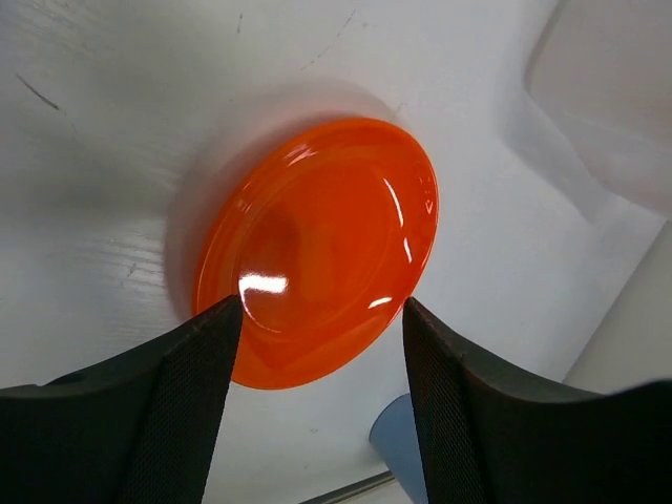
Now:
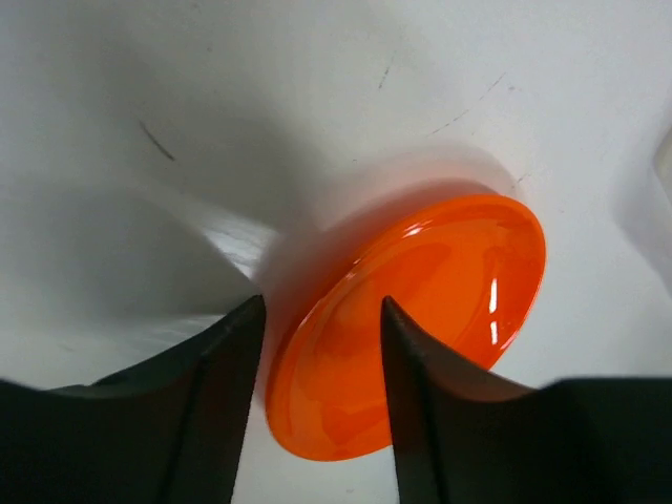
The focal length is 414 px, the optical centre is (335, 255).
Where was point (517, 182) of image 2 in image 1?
[396, 111]
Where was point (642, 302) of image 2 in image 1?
[555, 222]
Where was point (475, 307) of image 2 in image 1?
[383, 228]
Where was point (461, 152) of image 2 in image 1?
[332, 86]
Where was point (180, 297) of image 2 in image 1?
[94, 239]
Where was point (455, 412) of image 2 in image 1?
on the gripper
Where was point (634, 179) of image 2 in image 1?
[511, 102]
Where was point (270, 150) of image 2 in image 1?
[148, 95]
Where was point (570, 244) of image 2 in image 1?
[466, 168]
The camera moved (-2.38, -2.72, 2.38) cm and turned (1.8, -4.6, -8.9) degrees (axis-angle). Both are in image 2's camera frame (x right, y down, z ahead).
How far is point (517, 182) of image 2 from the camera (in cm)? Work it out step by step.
In image 1: (396, 111)
Lens distortion: small
Without the rotation = (396, 111) rotated by (-1.8, 4.6, 8.9) degrees = (450, 137)
Parallax in x = 450 − 517 = -67 px
Pixels from centre = 450 − 335 = 115 px
Depth = (focal length × move right − pixels from centre × move ahead) / parallax = (414 × (-2.38) − 115 × 2.38) / (-67) = (-985.32 − 273.7) / (-67) = -1259.02 / (-67) = 18.8 cm
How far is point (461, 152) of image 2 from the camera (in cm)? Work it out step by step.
In image 1: (332, 86)
Lens distortion: small
Without the rotation = (332, 86) rotated by (-1.8, 4.6, 8.9) degrees = (390, 104)
Parallax in x = 390 − 461 = -71 px
Pixels from centre = 390 − 335 = 55 px
Depth = (focal length × move right − pixels from centre × move ahead) / parallax = (414 × (-2.38) − 55 × 2.38) / (-71) = (-985.32 − 130.9) / (-71) = -1116.22 / (-71) = 15.7 cm
